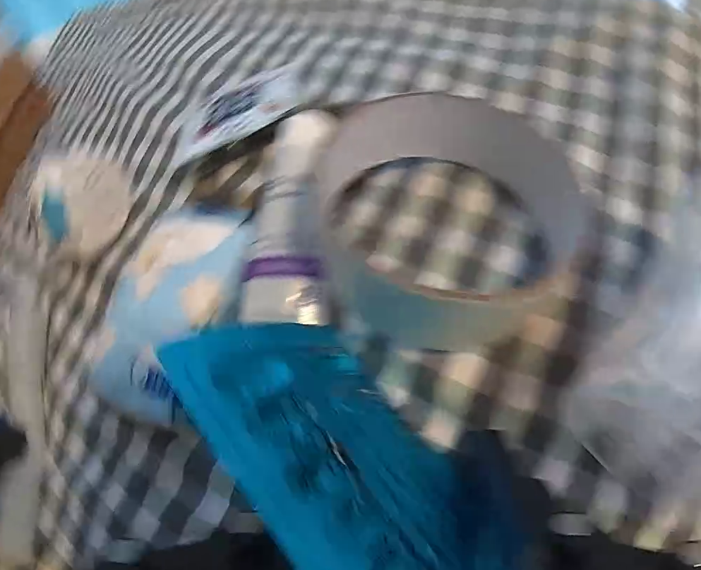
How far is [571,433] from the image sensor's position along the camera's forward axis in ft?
0.329

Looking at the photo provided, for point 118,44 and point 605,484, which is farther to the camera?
point 118,44

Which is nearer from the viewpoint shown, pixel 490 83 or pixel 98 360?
pixel 98 360

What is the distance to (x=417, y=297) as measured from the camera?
0.101m

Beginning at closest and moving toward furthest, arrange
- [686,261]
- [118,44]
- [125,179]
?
1. [686,261]
2. [125,179]
3. [118,44]

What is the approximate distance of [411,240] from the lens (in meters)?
0.145

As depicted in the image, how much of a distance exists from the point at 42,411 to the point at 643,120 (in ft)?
0.930

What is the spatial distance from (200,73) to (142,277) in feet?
0.494

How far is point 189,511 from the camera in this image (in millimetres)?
118

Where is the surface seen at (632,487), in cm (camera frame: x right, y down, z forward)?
(7.4, 5.3, 8.8)

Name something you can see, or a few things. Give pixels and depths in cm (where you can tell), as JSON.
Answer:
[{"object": "blue card", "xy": [354, 477]}, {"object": "tape roll", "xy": [453, 222], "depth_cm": 14.5}]

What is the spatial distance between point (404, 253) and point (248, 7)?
22.7 cm

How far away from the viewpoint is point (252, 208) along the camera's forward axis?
168 mm

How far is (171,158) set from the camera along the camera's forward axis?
204 mm

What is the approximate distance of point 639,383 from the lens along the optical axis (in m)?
0.076

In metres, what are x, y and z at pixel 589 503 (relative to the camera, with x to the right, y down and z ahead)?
(0.061, 0.057, 0.091)

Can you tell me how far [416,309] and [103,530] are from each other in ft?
0.443

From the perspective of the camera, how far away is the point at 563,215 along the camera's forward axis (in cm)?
12.7
